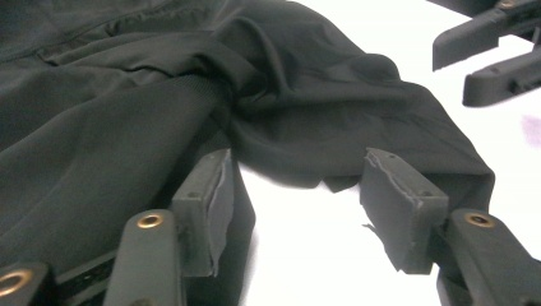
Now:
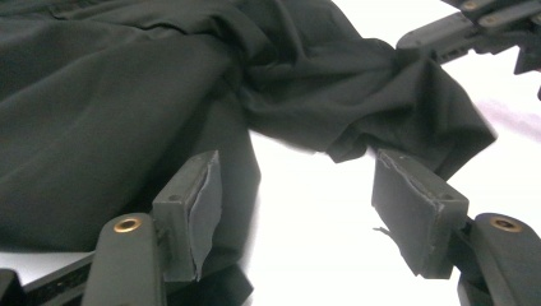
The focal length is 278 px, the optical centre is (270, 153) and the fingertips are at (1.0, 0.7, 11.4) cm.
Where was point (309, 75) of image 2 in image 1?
[296, 104]
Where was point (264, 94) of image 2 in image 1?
[255, 125]
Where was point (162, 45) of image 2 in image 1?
[146, 91]
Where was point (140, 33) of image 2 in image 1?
[126, 77]
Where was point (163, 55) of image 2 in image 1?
[147, 102]
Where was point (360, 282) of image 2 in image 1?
out of view
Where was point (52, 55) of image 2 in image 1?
[40, 106]
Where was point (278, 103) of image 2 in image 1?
[269, 133]
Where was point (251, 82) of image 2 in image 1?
[242, 113]
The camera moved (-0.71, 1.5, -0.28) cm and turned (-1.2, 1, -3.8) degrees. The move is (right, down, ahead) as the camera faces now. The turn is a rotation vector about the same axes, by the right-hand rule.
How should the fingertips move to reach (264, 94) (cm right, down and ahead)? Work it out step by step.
In image 1: (255, 125)
Lens distortion: small
With the camera's turn undone = (255, 125) rotated by (1.2, -1, 3.8) degrees = (252, 118)
Disparity in y = 118 - 94 = 24 px
Pixels from centre = 118 - 153 = -35 px
Depth = (focal length × move down - pixels from centre × move ahead) / disparity = (278 × 1.5 - (-35) × (-0.28)) / 24 = (417 - 9.8) / 24 = 407.2 / 24 = 17.0 cm
Right of the camera = (x - centre x) × depth / focal length = (264 - 270) × 17.0 / 278 = -0.4 cm
Down from the camera = (y - centre y) × depth / focal length = (94 - 153) × 17.0 / 278 = -3.6 cm
Offset = (right, down, depth) - fingertips = (-0.4, -3.6, 17.0) - (1.0, 0.7, 11.4) = (-1.4, -4.3, 5.6) cm
If I closed now, would that point be between the fingertips? no
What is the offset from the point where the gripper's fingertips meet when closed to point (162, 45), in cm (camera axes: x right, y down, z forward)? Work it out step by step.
In image 1: (146, 91)
Lens distortion: small
With the camera's turn undone = (146, 91) rotated by (1.2, -1, 3.8) degrees = (144, 76)
Disparity in y = 76 - 45 = 31 px
Pixels from centre = 76 - 153 = -77 px
Depth = (focal length × move down - pixels from centre × move ahead) / disparity = (278 × 1.5 - (-77) × (-0.28)) / 31 = (417 - 21.56) / 31 = 395.44 / 31 = 12.8 cm
Right of the camera = (x - centre x) × depth / focal length = (162 - 270) × 12.8 / 278 = -5.0 cm
Down from the camera = (y - centre y) × depth / focal length = (45 - 153) × 12.8 / 278 = -5.0 cm
Offset = (right, down, depth) - fingertips = (-5.0, -5.0, 12.8) - (1.0, 0.7, 11.4) = (-6.0, -5.7, 1.4) cm
If I closed now, would that point be between the fingertips? no
